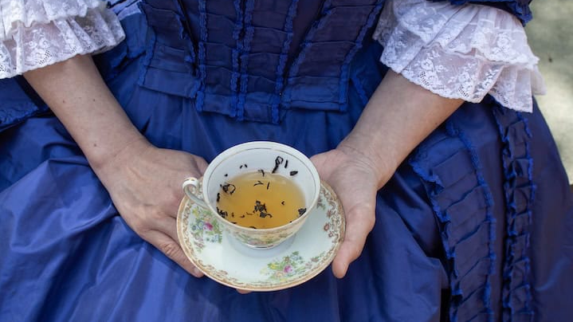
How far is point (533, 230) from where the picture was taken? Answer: 87.6 cm
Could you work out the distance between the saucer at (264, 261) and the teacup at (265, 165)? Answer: 8.3 cm
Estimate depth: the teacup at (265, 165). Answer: 73.4 cm
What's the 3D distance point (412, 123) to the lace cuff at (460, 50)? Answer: 8.1 cm
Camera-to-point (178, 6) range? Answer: 78.0 cm
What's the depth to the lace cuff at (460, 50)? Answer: 77.6 cm
